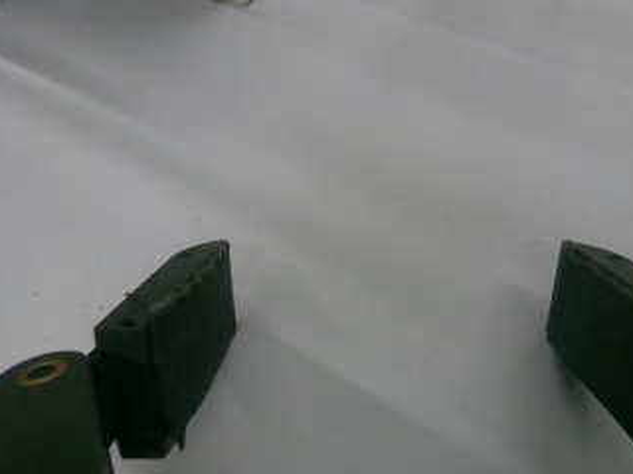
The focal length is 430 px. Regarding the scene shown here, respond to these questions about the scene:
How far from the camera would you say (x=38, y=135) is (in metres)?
0.146

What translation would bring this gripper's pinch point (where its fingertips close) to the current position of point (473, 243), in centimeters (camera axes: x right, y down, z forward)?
(2.6, -0.5, 0.5)

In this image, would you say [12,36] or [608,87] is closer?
[608,87]

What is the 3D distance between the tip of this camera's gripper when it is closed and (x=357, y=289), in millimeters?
10

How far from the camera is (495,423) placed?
0.096 meters

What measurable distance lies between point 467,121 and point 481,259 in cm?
5.0

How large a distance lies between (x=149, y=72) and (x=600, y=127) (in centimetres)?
15.6

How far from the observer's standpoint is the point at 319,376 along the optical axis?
0.105m

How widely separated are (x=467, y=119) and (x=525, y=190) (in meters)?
0.032

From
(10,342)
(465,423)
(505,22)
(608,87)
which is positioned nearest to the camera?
(465,423)

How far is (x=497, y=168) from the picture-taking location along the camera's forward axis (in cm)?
12.6

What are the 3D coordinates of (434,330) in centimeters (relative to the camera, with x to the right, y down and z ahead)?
(3.0, 2.4, 10.6)

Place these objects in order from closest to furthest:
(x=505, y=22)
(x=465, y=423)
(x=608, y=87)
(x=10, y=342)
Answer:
(x=465, y=423)
(x=10, y=342)
(x=608, y=87)
(x=505, y=22)

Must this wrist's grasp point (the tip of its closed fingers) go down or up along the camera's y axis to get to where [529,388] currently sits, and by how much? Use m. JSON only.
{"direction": "down", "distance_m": 0.030}

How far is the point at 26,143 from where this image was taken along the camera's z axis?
0.475 ft

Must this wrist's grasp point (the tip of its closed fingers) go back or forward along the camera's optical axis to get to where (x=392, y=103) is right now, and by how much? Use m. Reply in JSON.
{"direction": "forward", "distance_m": 0.031}

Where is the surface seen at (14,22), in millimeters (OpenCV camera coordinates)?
(-117, -84, 177)

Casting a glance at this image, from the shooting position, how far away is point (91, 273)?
0.123 metres

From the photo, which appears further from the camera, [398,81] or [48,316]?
[398,81]

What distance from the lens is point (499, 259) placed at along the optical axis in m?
0.113

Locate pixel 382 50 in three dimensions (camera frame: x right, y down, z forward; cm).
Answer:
(2.5, -6.9, 15.7)

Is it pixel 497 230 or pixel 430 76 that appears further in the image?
pixel 430 76

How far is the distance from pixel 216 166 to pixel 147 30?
0.251ft

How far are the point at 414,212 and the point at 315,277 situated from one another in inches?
1.32

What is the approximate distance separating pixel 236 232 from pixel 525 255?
0.265ft

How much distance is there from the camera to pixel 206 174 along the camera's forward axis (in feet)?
0.439

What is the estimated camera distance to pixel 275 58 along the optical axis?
158mm
